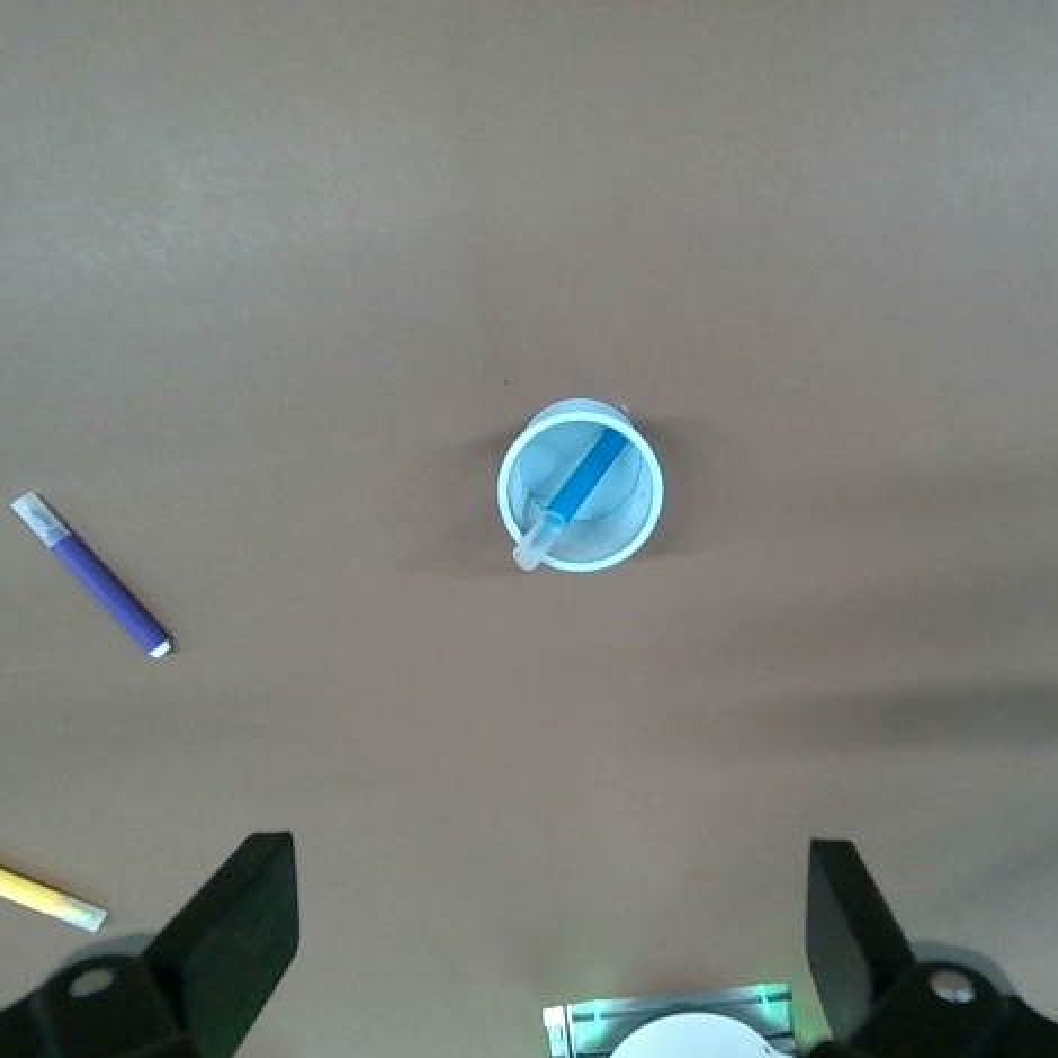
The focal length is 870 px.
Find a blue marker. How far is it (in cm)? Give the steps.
Position in the image: (55, 534)
Endpoints: (23, 499), (167, 654)
Span in pixels = sqrt((167 - 23)**2 + (654 - 499)**2) = 212 px
Real span ~ 13.4 cm
Distance from the camera = focal length * real span / span in pixels = 870 * 13.4 / 212 = 55.0 cm
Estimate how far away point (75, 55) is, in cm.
49.6
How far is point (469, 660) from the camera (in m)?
0.61
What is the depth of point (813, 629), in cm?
60.9
